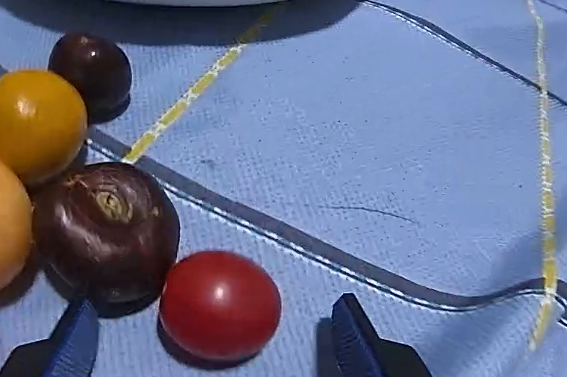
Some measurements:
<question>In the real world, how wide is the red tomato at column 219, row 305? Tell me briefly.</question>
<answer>Just about 3.1 centimeters.</answer>
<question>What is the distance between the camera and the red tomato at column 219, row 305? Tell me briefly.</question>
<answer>Estimated at 10.8 centimeters.</answer>
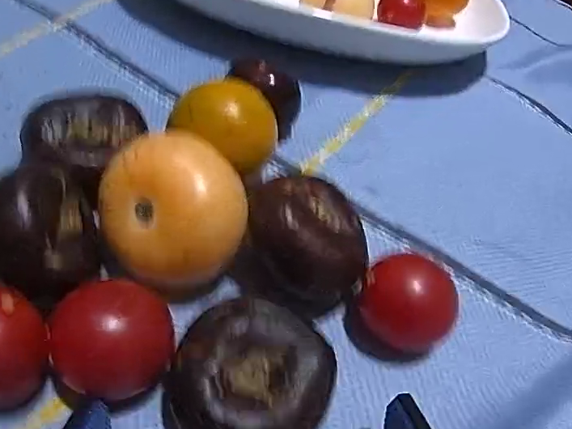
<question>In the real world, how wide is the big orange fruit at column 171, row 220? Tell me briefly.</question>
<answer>Just about 4.5 centimeters.</answer>
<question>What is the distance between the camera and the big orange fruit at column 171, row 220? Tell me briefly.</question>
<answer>Estimated at 13.0 centimeters.</answer>
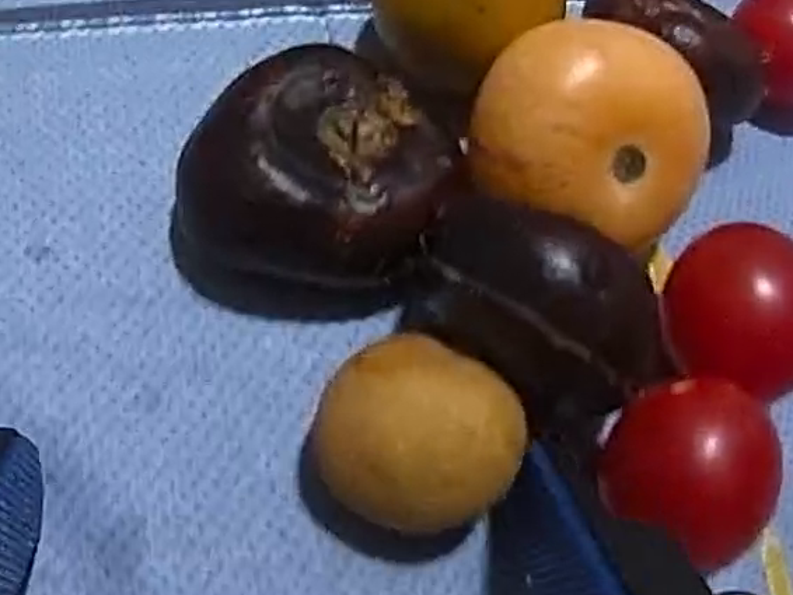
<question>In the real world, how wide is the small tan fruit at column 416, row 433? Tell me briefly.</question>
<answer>Just about 2.8 centimeters.</answer>
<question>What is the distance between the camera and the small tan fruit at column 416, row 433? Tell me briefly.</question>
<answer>Estimated at 10.8 centimeters.</answer>
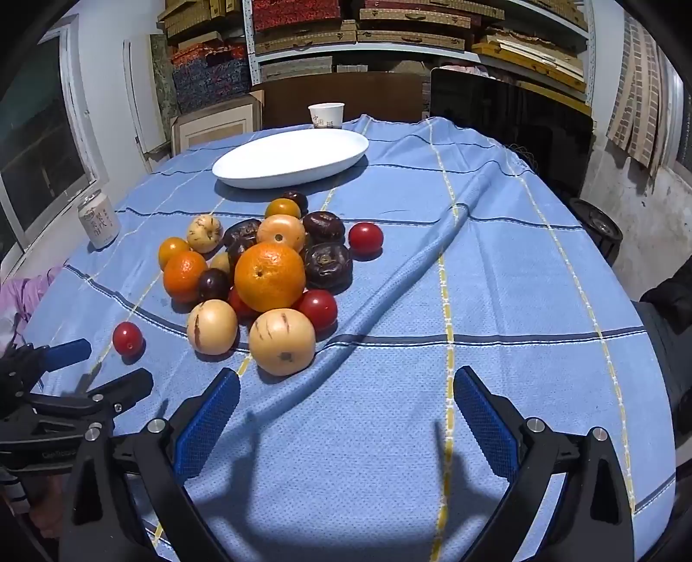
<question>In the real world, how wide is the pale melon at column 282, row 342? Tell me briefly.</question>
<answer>Just about 4.0 centimeters.</answer>
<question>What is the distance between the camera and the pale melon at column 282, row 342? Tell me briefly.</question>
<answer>Estimated at 14.3 centimeters.</answer>
